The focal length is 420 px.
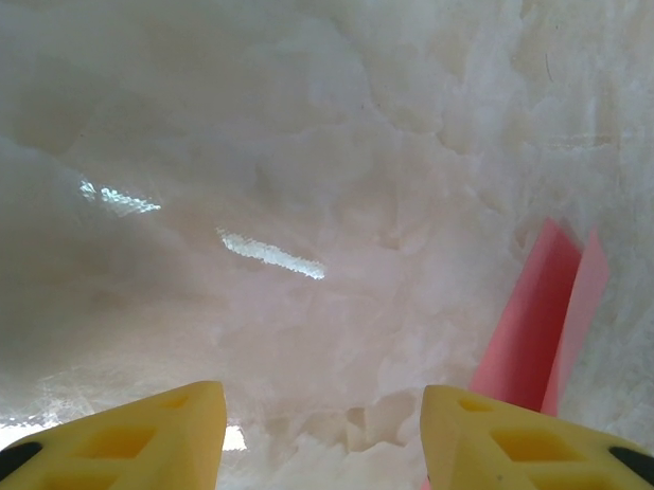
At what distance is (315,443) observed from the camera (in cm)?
15.5

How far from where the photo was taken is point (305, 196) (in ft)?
0.42

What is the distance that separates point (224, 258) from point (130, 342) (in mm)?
33

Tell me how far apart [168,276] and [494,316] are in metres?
0.16

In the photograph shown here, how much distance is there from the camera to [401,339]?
16.9cm

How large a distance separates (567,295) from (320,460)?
0.586 feet

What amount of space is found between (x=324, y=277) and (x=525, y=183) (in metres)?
0.12

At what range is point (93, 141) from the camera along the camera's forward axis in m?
0.09

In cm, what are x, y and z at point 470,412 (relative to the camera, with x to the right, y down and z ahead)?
(2.6, 3.0, 7.5)

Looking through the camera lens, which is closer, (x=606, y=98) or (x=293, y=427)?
(x=293, y=427)

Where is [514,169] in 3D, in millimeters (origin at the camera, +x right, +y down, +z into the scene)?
(84, -34, 188)

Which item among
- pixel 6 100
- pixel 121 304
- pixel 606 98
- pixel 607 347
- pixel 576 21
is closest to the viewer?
pixel 6 100

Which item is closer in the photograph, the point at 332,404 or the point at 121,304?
the point at 121,304

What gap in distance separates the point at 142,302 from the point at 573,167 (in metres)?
0.22

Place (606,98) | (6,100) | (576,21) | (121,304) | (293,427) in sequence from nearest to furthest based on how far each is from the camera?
(6,100)
(121,304)
(293,427)
(576,21)
(606,98)

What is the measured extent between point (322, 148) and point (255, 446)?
10.1cm

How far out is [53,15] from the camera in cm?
8.4

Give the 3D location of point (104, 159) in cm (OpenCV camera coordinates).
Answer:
(-5.1, -2.0, 9.5)

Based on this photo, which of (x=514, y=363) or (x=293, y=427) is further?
(x=514, y=363)

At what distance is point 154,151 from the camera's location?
0.10 meters

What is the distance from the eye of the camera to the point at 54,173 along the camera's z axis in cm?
9.0

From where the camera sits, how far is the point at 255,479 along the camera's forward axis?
0.14 m

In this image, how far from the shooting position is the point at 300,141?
123mm
